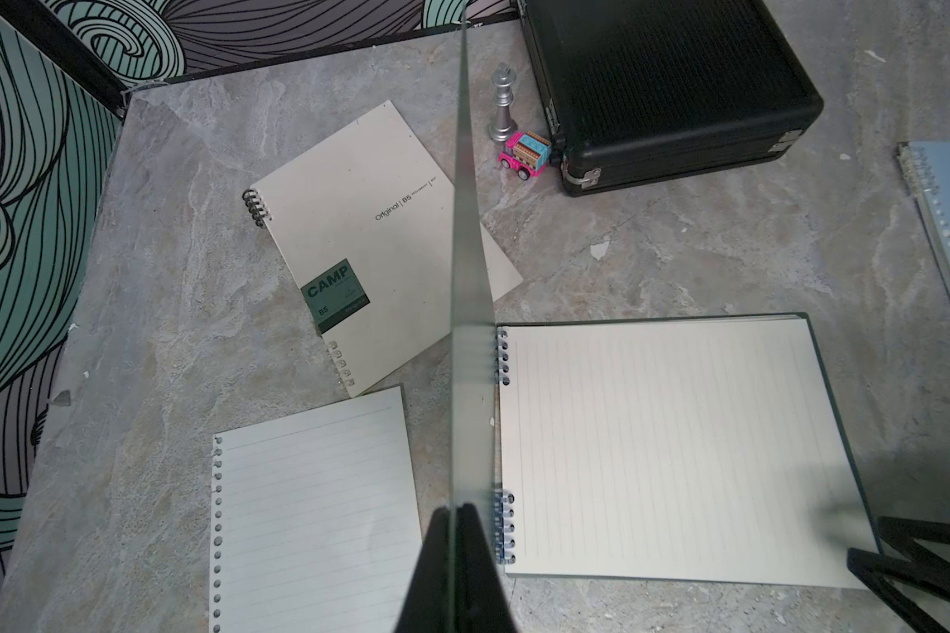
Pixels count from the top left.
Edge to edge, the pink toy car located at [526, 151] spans 4.6cm.
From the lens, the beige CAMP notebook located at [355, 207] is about 40.0cm away.
